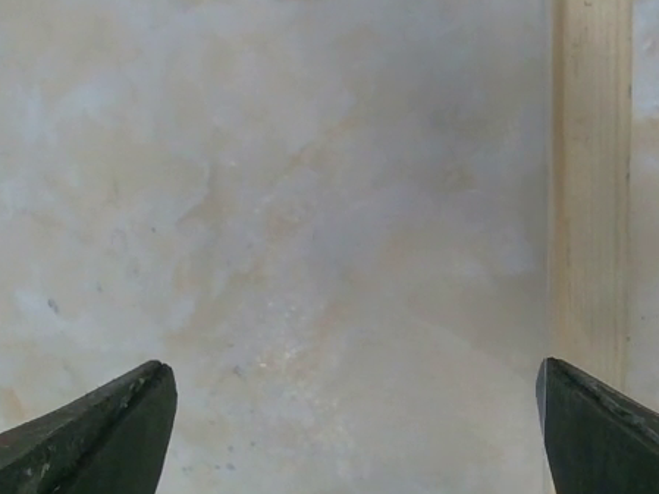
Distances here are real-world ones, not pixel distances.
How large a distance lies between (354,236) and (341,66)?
51mm

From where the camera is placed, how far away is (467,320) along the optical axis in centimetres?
19.0

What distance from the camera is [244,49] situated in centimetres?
20.2

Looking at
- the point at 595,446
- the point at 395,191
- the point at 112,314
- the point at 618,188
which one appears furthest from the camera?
the point at 112,314

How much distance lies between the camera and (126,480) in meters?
0.119

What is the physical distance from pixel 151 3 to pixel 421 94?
0.094 meters

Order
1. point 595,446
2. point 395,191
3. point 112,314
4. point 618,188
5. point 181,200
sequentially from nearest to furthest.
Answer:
1. point 595,446
2. point 618,188
3. point 395,191
4. point 181,200
5. point 112,314

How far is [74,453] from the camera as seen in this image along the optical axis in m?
0.099

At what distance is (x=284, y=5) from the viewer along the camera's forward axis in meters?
0.194

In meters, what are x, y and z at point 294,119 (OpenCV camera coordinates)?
(-0.011, -0.039, 0.200)

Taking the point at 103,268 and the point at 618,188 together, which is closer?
the point at 618,188

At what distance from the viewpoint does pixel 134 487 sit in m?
0.123

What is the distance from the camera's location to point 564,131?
0.170 m

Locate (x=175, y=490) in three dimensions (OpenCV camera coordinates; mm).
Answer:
(-60, 96, 248)

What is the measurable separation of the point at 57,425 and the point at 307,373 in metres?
0.120

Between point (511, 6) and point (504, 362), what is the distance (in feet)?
0.332

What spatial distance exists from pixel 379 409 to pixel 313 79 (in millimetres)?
107

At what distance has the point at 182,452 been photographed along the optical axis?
0.243 metres

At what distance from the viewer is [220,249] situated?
0.219m

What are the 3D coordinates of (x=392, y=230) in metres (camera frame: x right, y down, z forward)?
(0.020, -0.005, 0.194)

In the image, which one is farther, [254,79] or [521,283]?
[254,79]

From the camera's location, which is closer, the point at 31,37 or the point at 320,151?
the point at 320,151

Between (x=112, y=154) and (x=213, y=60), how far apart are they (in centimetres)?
5.2
